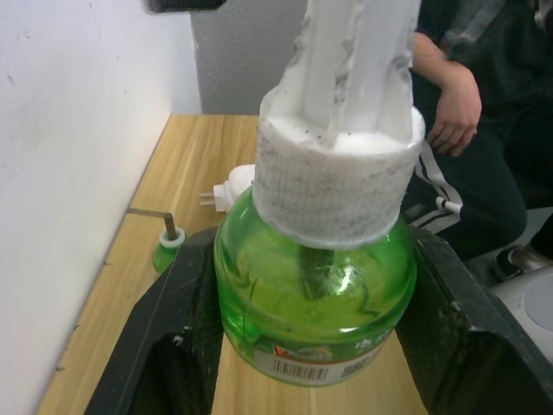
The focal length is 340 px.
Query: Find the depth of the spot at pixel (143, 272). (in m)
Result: 0.318 metres
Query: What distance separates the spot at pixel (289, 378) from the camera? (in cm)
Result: 7.2 centimetres
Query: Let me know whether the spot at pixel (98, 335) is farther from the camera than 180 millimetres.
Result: Yes
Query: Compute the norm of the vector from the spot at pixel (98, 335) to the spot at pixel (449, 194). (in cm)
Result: 65.2 centimetres
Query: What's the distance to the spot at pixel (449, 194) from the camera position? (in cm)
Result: 68.2 centimetres
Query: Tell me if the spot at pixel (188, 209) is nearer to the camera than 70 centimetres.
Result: Yes
